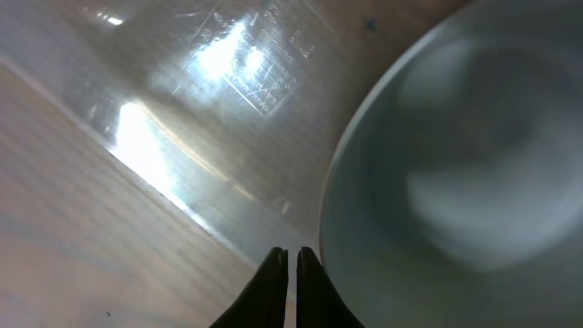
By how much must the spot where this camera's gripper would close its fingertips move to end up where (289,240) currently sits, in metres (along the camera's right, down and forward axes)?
(0.000, 0.002, 0.045)

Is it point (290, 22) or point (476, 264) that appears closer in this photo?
point (290, 22)

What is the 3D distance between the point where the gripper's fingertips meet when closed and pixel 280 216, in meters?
0.042

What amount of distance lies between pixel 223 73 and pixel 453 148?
9.6 cm

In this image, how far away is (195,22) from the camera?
110 millimetres

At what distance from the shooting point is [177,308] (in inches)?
6.27

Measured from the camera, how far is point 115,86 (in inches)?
4.74

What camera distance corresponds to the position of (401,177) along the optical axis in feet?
0.405

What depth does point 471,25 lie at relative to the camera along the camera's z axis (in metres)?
0.102

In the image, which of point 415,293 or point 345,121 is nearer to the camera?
point 345,121

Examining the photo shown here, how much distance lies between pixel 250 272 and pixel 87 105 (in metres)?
0.106

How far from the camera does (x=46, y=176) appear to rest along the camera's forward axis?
0.137 m

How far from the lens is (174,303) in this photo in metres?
0.158

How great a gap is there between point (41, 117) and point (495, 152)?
7.54 inches

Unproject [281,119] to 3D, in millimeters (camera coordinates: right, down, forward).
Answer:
(-3, -17, 120)

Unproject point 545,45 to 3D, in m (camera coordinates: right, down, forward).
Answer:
(0.090, -0.041, 0.103)

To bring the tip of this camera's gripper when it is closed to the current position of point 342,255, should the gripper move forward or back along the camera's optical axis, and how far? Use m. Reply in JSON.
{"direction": "forward", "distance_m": 0.042}

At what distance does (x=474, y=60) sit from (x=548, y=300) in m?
0.117

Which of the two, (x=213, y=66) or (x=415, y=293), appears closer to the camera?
(x=213, y=66)

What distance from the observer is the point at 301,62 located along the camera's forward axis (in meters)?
0.113

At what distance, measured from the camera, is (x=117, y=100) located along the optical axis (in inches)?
4.82

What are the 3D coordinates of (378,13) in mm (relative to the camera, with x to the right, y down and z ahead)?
(32, -54, 105)

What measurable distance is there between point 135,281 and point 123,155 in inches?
2.79

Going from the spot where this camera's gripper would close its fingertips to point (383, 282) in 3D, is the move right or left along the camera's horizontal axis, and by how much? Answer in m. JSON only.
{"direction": "right", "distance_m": 0.045}

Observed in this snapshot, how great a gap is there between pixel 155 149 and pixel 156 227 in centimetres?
4.0
